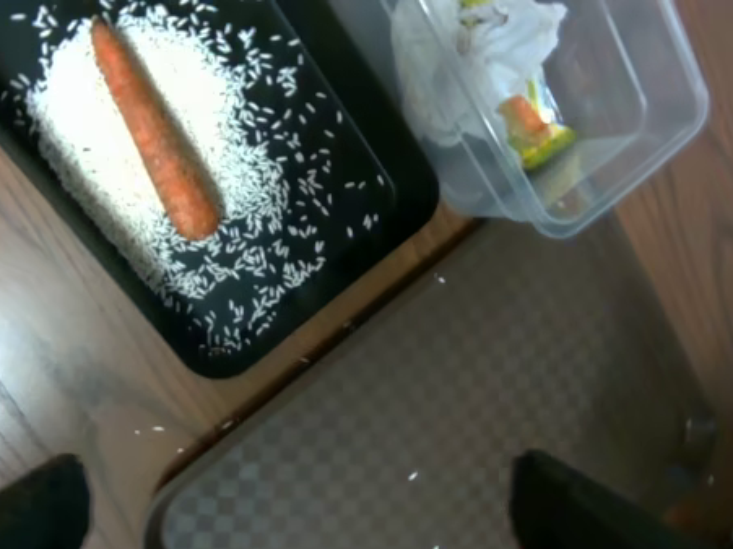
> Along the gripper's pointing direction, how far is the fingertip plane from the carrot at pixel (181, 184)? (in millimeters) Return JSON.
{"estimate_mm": 218}
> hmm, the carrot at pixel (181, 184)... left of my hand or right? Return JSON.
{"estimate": "left"}
